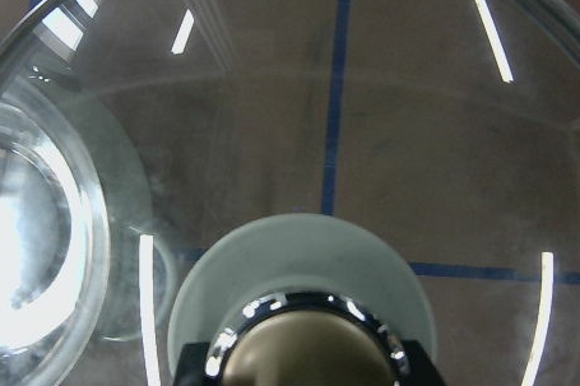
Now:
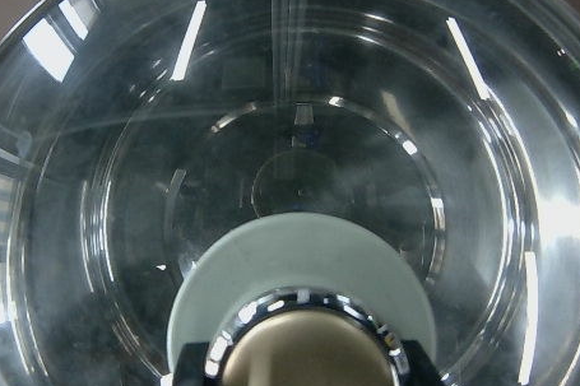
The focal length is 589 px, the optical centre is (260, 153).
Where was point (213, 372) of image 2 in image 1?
moved
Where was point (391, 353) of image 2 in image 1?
moved
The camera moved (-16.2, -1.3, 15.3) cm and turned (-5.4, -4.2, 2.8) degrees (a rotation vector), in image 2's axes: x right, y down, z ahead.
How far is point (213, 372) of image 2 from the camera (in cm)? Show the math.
In image 1: it moved, so can't triangulate
Estimated depth: about 13.7 cm
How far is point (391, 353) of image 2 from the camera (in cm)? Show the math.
In image 1: it moved, so can't triangulate
Estimated depth: about 13.3 cm
